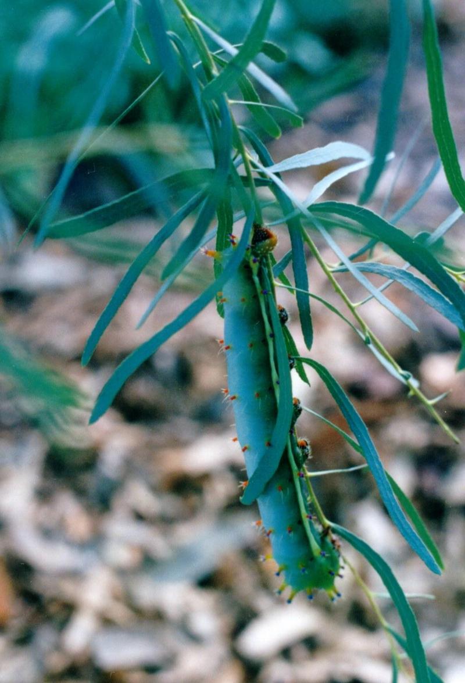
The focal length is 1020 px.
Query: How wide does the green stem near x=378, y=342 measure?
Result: Edge to edge, the green stem near x=378, y=342 spans 0.2 centimeters.
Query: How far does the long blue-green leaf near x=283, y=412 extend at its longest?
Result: The longest side of the long blue-green leaf near x=283, y=412 is approximately 6.2 centimeters.
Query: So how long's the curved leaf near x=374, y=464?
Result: The length of the curved leaf near x=374, y=464 is about 7.0 centimeters.
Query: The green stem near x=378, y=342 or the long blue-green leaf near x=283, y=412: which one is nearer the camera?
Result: In this photo, of the green stem near x=378, y=342 and the long blue-green leaf near x=283, y=412, the one closer to the camera is the long blue-green leaf.
